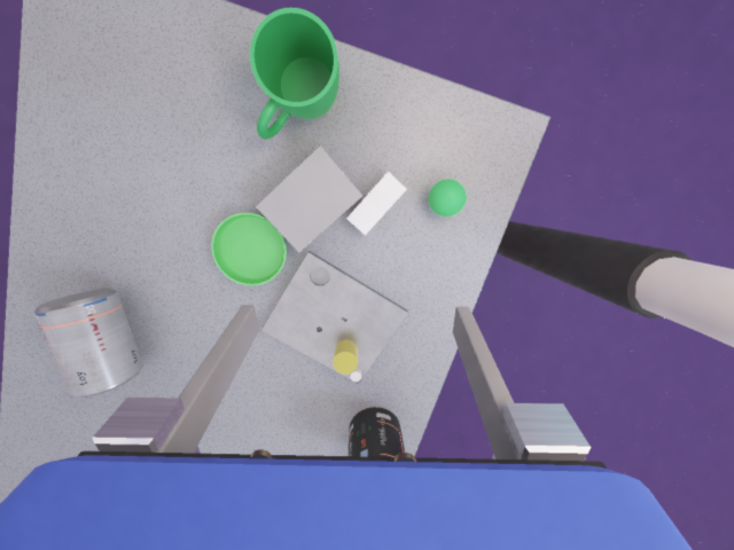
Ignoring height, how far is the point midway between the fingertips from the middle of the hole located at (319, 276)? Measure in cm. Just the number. 6.2
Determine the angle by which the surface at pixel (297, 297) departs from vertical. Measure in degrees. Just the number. 90
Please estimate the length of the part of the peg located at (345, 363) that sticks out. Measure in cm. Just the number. 3.4
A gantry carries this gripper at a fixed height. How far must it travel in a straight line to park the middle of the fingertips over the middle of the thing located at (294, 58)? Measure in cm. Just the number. 18.1
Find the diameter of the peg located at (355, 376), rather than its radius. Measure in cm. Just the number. 1.4
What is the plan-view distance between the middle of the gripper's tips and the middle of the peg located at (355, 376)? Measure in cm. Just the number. 17.5
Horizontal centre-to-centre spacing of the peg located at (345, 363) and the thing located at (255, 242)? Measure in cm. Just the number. 17.6
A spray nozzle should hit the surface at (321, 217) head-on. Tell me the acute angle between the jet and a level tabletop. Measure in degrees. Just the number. 90
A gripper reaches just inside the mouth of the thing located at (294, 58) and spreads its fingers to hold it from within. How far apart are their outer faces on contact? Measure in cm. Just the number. 6.9
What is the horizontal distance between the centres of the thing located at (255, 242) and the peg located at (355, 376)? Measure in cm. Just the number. 21.0
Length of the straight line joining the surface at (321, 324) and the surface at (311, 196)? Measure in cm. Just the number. 16.3
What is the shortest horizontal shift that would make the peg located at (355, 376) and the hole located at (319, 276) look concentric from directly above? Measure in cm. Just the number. 14.0
